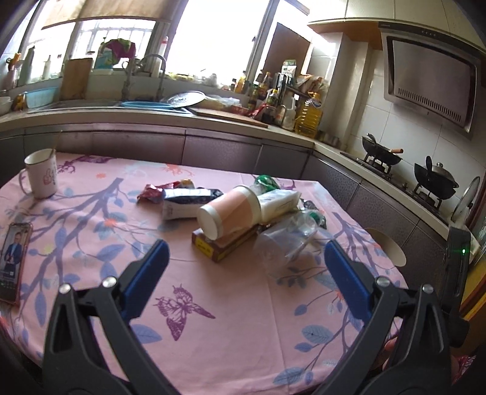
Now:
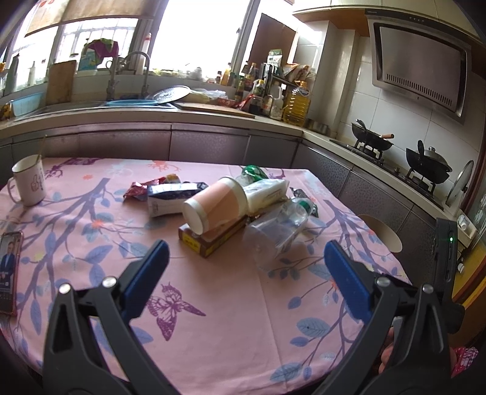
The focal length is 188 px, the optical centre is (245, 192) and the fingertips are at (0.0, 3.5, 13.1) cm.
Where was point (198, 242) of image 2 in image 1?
[211, 247]
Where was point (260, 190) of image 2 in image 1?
[273, 200]
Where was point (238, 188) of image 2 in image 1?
[253, 197]
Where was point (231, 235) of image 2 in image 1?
[242, 242]
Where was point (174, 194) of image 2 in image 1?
[189, 198]
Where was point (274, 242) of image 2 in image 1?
[284, 251]
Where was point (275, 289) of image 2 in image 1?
[282, 296]
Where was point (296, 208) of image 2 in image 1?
[305, 219]
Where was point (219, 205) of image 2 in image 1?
[234, 213]
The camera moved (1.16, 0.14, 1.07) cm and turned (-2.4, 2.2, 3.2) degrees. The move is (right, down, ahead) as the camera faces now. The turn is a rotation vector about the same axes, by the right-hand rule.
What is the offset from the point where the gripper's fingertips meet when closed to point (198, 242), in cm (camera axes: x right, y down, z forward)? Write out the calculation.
In image 1: (211, 247)
Lens distortion: small
Without the rotation = (211, 247) rotated by (2.4, -2.2, -3.2) degrees = (207, 241)
Shift in x = 207 - 198 = 9 px, too small to triangulate
Estimated depth ~ 26.3 cm
Right of the camera ~ -7.0 cm
Down from the camera ~ 7.4 cm
Offset = (right, down, depth) - fingertips = (-7.0, 7.4, 26.3) - (0.0, 3.5, 13.1) = (-7.0, 3.9, 13.2) cm
Is that point where the fingertips would close? no
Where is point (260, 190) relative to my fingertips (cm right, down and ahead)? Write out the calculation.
In image 1: (273, 200)
Lens distortion: small
Without the rotation = (273, 200) rotated by (2.4, -2.2, -3.2) degrees = (266, 191)
Shift in x = 266 - 260 = 6 px, too small to triangulate
Estimated depth ~ 31.3 cm
Right of the camera = (x - centre x) * depth / focal length = (260 - 245) * 31.3 / 188 = 2.5 cm
Down from the camera = (y - centre y) * depth / focal length = (190 - 192) * 31.3 / 188 = -0.3 cm
Offset = (right, down, depth) - fingertips = (2.5, -0.3, 31.3) - (0.0, 3.5, 13.1) = (2.5, -3.8, 18.2) cm
Is that point where the fingertips would close? no
